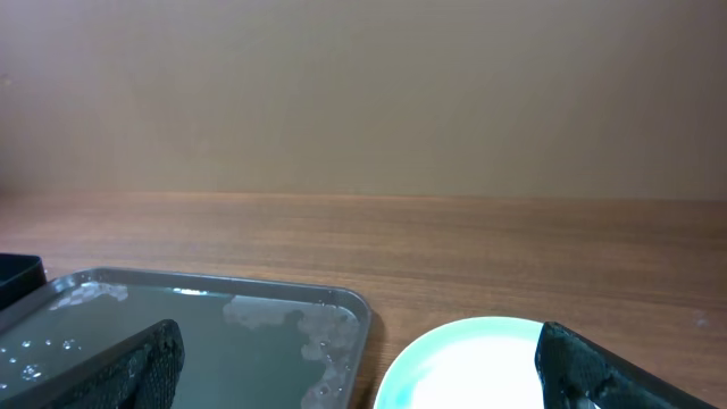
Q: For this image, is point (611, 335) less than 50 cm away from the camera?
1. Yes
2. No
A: 1. Yes
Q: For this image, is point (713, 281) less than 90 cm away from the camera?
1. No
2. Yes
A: 2. Yes
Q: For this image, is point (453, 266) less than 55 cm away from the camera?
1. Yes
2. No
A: 1. Yes
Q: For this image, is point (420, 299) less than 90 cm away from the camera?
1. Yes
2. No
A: 1. Yes
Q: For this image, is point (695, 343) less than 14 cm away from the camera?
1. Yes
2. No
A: 2. No
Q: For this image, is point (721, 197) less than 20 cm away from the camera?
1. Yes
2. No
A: 2. No
